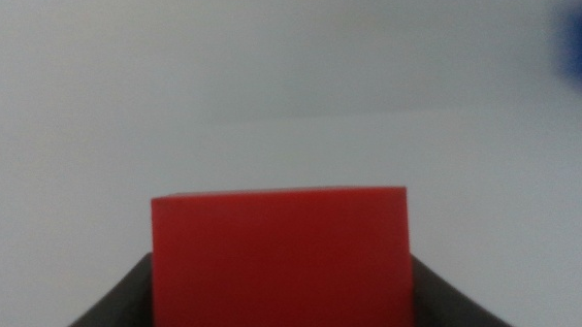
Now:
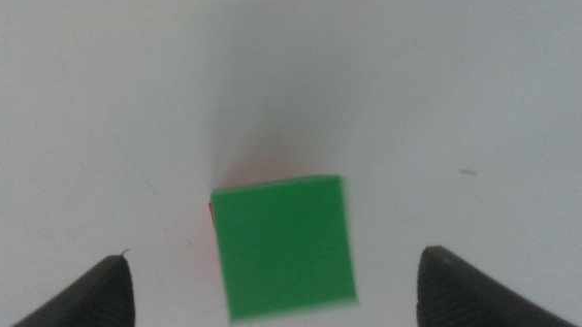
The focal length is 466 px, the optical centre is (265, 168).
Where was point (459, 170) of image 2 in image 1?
out of view
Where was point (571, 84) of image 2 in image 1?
out of view
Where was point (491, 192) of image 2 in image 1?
out of view
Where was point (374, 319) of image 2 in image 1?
out of view
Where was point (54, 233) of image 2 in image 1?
out of view
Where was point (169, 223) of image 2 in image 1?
out of view
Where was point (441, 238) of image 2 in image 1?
out of view
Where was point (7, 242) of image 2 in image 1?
out of view
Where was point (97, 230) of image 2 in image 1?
out of view
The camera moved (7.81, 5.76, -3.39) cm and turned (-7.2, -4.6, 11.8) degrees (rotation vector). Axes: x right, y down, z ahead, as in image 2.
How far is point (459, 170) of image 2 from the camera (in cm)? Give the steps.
In image 1: out of view, so can't triangulate
Depth by eye ≈ 27.9 cm
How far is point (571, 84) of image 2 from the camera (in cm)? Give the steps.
In image 1: out of view, so can't triangulate
Depth by eye ≈ 28.4 cm
